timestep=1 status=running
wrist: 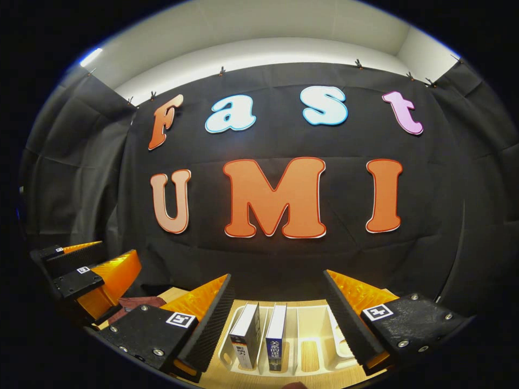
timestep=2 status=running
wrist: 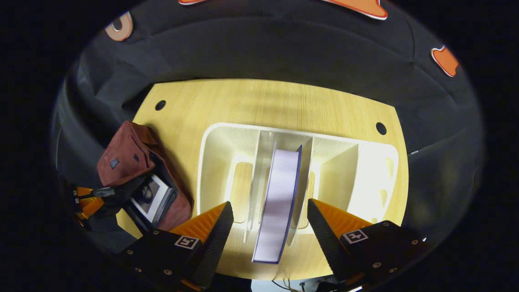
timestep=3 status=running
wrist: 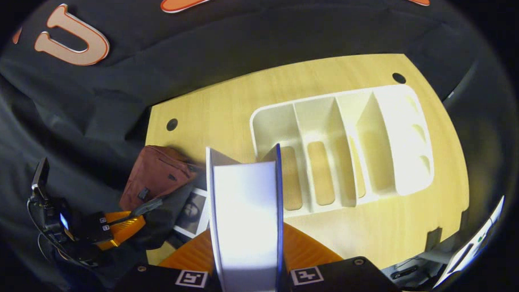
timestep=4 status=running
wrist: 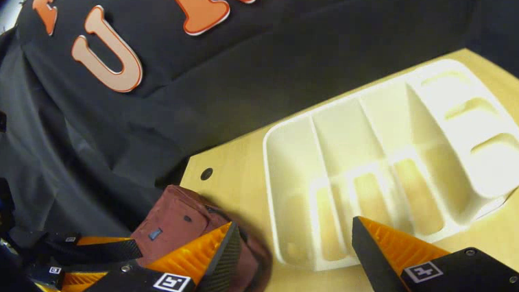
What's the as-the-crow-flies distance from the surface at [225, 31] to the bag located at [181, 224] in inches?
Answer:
18.7 in
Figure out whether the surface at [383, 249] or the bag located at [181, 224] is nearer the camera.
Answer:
the surface at [383, 249]
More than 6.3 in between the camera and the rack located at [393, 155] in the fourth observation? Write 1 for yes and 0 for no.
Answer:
1
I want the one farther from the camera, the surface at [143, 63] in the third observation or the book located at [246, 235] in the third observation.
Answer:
the surface at [143, 63] in the third observation
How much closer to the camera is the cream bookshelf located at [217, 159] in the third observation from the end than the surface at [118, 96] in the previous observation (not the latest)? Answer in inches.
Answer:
9.7 in
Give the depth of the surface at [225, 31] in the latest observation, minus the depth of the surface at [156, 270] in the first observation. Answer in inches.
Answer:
-11.6 in
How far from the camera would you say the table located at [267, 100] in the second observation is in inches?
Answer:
17.4 in
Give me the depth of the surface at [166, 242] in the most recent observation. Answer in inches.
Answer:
16.0 in
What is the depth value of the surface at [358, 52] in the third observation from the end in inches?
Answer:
7.7 in
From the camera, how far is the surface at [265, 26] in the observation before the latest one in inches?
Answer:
13.2 in
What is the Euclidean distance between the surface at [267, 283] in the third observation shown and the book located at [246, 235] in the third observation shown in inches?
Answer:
1.5 in
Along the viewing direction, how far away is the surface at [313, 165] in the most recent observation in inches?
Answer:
15.6 in
